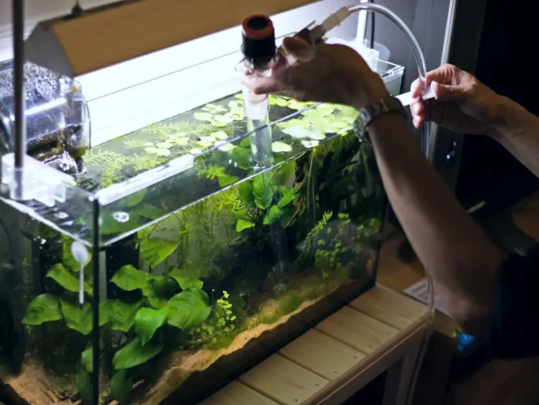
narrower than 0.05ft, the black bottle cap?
No.

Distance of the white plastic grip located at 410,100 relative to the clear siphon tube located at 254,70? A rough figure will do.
1ft.

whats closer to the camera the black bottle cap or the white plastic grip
The black bottle cap.

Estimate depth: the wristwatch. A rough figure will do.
4ft.

